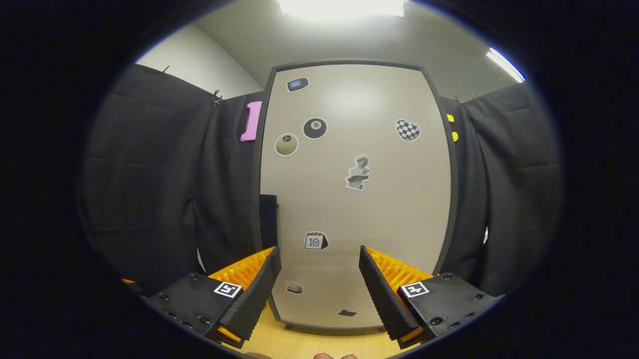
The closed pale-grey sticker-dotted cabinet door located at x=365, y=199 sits 10.1 inches from the camera.
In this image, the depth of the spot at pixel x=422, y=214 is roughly 9.2 inches.
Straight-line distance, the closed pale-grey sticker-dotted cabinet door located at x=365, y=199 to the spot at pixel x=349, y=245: 3.7 inches.
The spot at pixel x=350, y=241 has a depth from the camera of 10.1 inches.
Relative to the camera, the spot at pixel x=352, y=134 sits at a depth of 10.4 inches.
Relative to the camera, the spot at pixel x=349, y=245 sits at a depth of 10.1 inches.
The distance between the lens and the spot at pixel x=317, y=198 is 10.6 inches.
